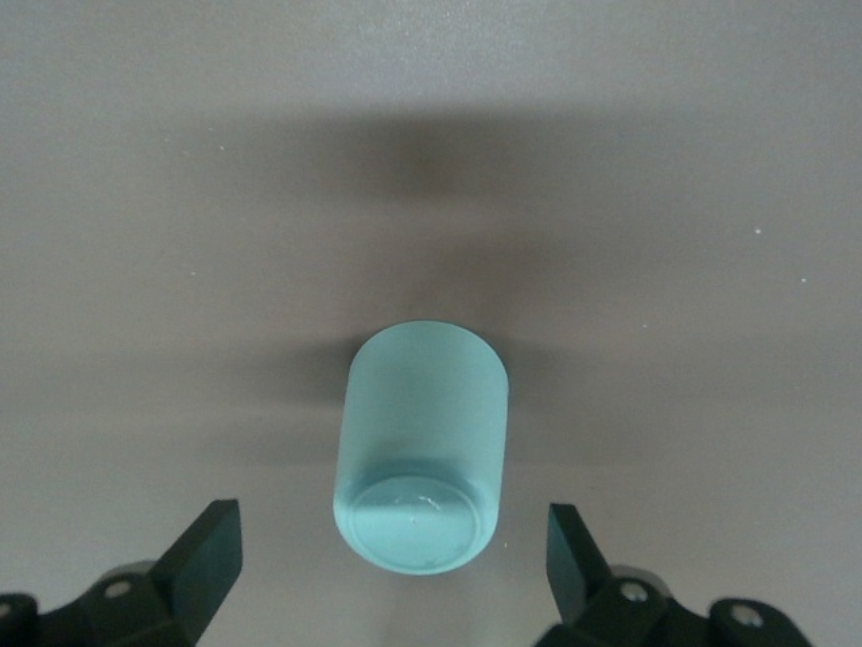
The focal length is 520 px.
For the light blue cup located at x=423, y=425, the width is 6 centimetres.
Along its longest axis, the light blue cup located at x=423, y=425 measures 10 centimetres.
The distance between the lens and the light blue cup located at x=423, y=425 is 18 centimetres.
